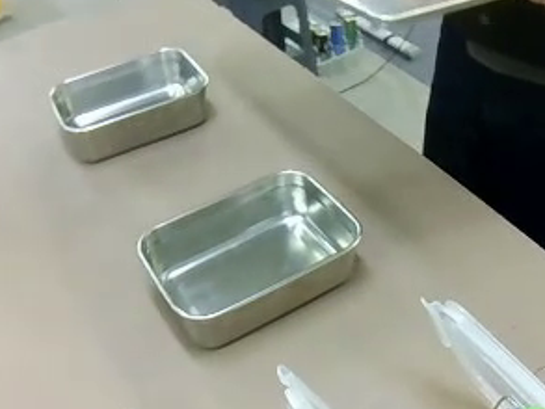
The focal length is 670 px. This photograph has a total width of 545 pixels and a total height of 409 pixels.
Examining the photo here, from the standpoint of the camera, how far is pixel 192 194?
737 mm

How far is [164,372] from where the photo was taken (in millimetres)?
562

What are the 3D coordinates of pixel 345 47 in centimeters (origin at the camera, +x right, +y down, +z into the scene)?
(30.3, -66.0, 276.3)

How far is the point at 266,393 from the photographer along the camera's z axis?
540mm

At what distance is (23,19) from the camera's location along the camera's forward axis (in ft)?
10.343

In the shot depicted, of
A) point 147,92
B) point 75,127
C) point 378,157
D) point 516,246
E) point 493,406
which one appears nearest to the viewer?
point 493,406

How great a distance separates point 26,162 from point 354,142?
1.327ft

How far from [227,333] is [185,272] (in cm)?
10.2

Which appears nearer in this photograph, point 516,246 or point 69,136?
point 516,246

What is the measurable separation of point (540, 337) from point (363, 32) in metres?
2.433

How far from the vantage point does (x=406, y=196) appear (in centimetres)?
70.8

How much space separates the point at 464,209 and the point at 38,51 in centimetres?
71.6

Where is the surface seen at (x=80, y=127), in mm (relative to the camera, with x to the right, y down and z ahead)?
(-246, -100, 840)

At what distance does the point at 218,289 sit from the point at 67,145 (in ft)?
0.982

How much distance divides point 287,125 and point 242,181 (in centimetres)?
11.3

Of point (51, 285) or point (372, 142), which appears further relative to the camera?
point (372, 142)

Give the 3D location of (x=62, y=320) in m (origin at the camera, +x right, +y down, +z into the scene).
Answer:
(-0.200, 0.110, 0.613)

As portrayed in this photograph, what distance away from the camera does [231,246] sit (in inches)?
26.35

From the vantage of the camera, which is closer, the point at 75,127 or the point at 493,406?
the point at 493,406

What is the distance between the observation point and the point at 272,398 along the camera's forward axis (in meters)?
0.535

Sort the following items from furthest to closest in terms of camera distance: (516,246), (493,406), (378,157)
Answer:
(378,157) > (516,246) > (493,406)

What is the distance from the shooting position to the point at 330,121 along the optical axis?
2.683ft

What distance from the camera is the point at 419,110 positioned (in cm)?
240.0
